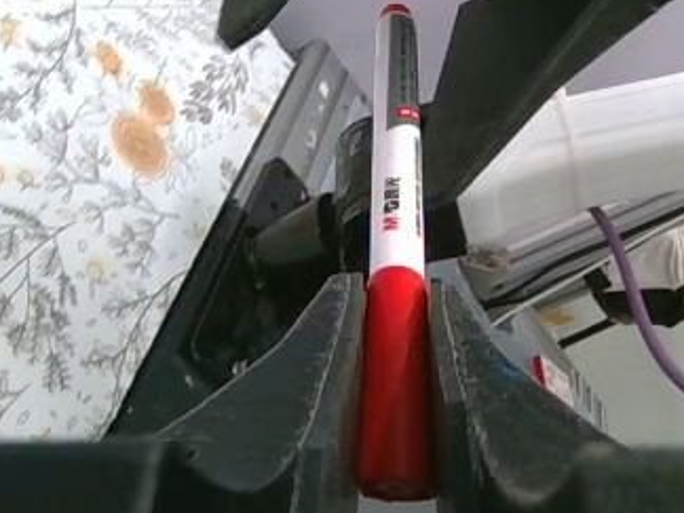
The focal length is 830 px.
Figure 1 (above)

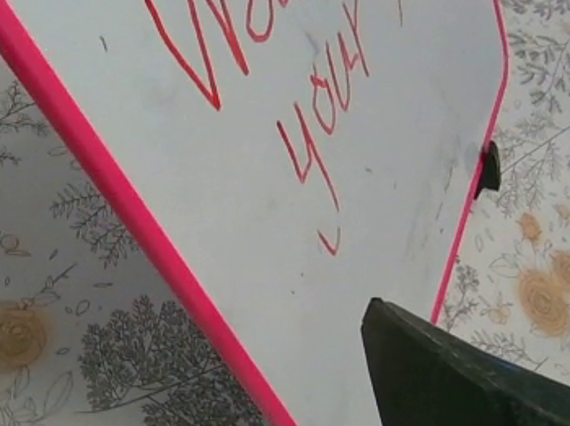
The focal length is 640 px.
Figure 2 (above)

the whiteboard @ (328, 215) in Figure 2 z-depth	24 centimetres.
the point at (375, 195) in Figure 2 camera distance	28 centimetres.
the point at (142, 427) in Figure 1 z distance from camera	41 centimetres.
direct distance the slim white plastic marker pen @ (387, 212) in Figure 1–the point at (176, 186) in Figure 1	35 centimetres.
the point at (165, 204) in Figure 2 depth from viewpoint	17 centimetres.
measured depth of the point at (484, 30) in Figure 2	43 centimetres.
